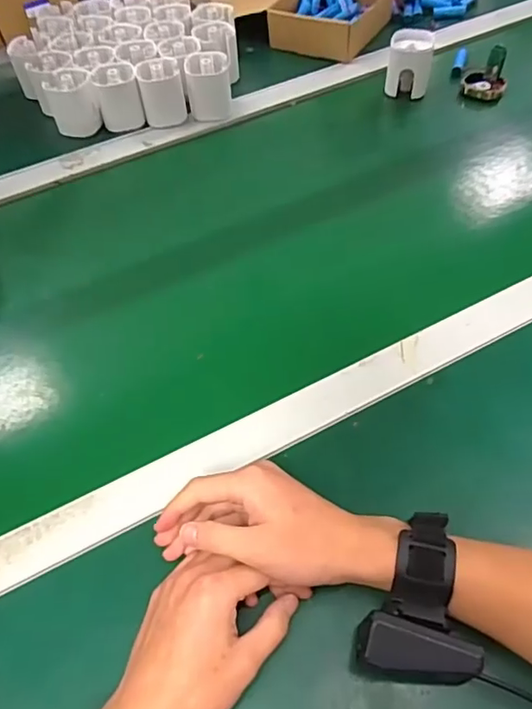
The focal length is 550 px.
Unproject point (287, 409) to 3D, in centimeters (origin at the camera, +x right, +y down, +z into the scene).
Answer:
(1.7, 4.6, 45.2)

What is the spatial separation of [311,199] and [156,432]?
340 mm

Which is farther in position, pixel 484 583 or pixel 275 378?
pixel 275 378

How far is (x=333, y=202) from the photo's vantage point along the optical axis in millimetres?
684

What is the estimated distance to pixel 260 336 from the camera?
702mm

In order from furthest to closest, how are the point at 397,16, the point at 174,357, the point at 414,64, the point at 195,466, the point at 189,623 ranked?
the point at 397,16, the point at 414,64, the point at 174,357, the point at 195,466, the point at 189,623

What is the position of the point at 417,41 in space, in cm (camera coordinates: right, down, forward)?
(19.8, -40.8, 71.5)

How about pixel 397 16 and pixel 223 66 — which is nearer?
pixel 223 66

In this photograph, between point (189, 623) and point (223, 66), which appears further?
point (223, 66)

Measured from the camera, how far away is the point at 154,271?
62.8 centimetres

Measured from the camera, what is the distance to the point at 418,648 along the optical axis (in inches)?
12.75

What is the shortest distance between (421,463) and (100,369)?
1.159ft

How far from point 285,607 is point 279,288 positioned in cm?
42.9

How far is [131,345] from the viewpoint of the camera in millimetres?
620

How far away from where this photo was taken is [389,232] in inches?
27.14

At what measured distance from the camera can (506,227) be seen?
2.138ft

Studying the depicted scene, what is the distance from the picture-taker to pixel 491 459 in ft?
1.379

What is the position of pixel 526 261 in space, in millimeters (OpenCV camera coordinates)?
(314, -113, 662)

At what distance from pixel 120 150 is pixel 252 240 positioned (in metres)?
0.209

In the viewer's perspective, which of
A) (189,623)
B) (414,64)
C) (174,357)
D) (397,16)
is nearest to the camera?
(189,623)

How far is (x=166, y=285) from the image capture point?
63.9 cm

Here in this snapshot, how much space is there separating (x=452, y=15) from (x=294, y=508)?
871mm

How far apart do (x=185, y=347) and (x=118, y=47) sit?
1.371 feet
